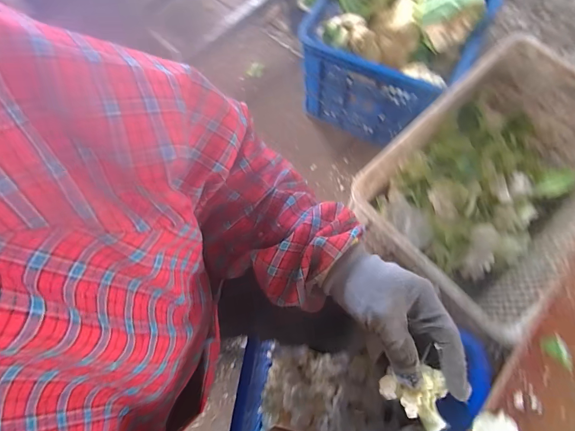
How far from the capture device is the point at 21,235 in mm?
175

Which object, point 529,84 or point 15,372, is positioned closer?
point 15,372

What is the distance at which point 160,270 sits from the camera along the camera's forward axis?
0.812 feet

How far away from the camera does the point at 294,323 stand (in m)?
0.46

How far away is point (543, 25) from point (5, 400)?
4.813 feet

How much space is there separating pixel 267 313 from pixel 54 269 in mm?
322

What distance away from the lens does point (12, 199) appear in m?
0.16

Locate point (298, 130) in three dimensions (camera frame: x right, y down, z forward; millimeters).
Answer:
(33, -246, 947)

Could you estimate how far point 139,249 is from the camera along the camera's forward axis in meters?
0.22

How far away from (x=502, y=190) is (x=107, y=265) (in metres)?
0.79

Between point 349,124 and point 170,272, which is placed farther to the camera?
point 349,124

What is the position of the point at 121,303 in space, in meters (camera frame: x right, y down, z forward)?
(-0.113, 0.059, 0.237)

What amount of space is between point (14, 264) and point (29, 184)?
0.153ft

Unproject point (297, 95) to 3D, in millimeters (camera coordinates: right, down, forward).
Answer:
(29, -349, 947)

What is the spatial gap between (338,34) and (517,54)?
403mm

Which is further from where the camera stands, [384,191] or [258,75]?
[258,75]

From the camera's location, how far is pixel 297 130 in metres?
0.95

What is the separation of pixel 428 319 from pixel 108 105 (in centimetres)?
28.4

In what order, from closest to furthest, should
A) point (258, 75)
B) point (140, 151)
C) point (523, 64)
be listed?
point (140, 151) → point (523, 64) → point (258, 75)

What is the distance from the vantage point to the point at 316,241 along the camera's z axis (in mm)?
294

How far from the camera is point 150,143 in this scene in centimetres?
18.4

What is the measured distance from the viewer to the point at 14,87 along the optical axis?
151 mm

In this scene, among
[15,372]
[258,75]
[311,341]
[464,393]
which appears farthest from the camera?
[258,75]
